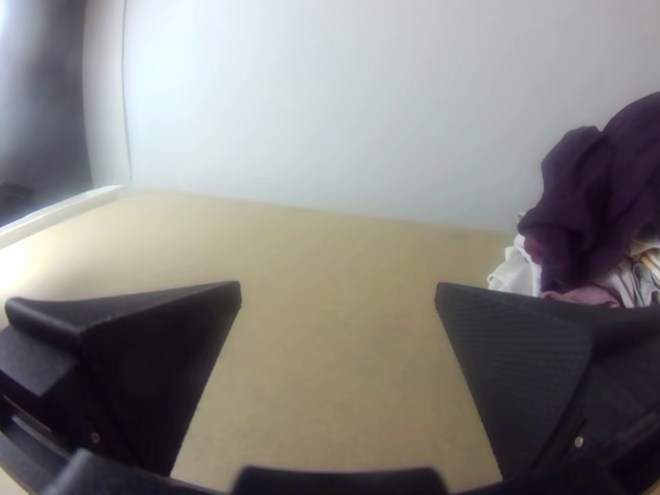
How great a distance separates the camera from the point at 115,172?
4.046 feet

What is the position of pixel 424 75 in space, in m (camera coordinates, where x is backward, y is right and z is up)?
(-0.539, 0.189, 0.339)

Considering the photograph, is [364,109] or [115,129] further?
[115,129]

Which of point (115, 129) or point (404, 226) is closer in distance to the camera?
point (404, 226)

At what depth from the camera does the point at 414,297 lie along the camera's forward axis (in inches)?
13.85

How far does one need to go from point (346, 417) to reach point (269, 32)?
80.2 cm

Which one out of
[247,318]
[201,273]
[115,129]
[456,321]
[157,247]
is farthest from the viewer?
[115,129]

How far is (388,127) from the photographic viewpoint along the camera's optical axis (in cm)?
61.9

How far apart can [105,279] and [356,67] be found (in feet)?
2.049

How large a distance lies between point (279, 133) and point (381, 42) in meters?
0.336

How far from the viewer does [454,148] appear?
0.575 meters

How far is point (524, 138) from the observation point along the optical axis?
19.78 inches

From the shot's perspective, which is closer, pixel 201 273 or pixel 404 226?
pixel 201 273

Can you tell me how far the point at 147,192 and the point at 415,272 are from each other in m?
0.838

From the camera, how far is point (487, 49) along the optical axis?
461 mm

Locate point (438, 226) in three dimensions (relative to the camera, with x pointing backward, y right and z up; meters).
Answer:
(-0.539, 0.193, 0.034)

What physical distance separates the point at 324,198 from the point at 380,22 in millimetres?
431

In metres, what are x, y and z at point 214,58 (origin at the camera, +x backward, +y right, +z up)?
(-0.741, -0.339, 0.532)

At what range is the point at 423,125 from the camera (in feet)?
1.919

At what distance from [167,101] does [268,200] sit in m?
0.539

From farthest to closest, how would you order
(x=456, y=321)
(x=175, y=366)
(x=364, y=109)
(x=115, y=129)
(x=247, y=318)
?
(x=115, y=129), (x=364, y=109), (x=247, y=318), (x=456, y=321), (x=175, y=366)

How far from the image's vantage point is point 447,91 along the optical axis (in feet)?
1.750

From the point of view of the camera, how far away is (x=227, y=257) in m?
0.462
